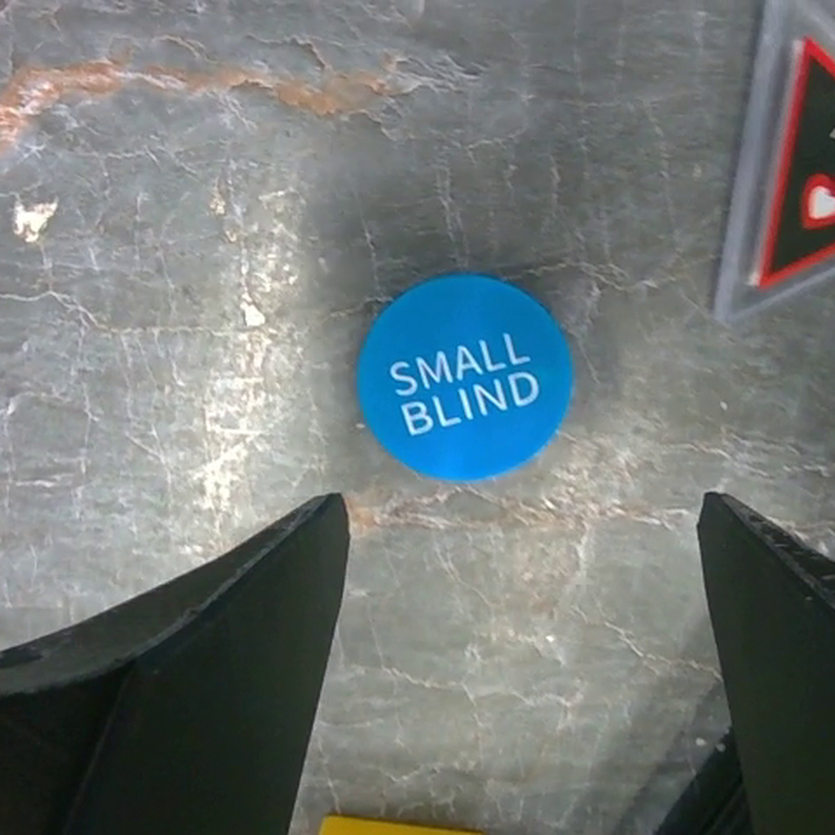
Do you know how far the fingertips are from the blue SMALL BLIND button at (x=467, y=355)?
Roughly 1.7 inches.

